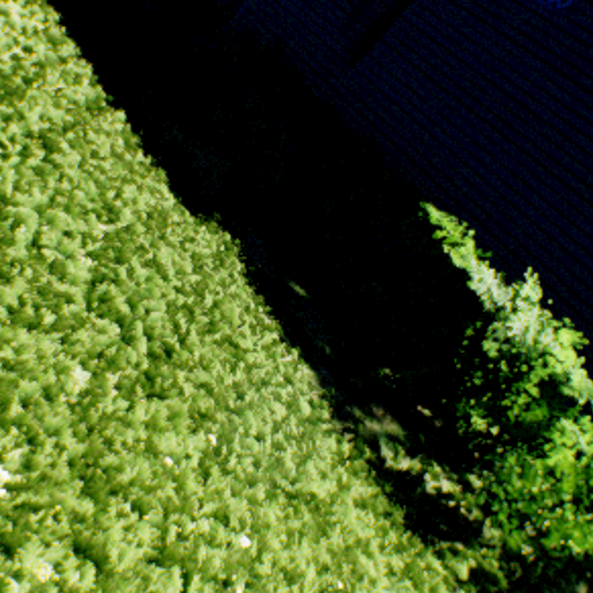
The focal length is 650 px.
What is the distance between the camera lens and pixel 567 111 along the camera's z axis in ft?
31.2

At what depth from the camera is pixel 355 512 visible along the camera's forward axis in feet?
13.1

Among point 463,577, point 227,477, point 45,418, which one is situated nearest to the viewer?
point 45,418

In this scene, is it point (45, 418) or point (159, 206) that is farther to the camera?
point (159, 206)

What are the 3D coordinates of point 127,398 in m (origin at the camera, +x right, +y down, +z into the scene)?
(-0.76, 0.45, 2.88)

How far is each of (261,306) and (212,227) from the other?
852 mm

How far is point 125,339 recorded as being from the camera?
3162mm

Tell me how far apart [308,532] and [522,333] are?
2700 millimetres

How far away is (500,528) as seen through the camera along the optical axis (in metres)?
5.18

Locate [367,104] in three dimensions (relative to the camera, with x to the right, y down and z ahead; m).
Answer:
(1.22, -3.38, 11.38)

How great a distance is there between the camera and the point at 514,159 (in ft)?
32.1

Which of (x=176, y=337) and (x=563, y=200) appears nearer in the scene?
(x=176, y=337)

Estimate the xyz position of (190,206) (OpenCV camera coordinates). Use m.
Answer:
(-0.89, -0.76, 5.35)

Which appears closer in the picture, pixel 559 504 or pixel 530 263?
pixel 559 504

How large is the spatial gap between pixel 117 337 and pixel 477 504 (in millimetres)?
3412

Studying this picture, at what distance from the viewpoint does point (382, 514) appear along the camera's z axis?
4289 mm

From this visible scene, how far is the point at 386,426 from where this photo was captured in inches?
207

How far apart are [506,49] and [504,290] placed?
6326 millimetres

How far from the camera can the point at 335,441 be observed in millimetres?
4477

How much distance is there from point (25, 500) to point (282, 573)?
1.40m

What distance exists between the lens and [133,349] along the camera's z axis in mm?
3194

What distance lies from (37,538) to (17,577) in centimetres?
13

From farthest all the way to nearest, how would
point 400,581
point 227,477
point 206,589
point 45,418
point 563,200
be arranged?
1. point 563,200
2. point 400,581
3. point 227,477
4. point 206,589
5. point 45,418
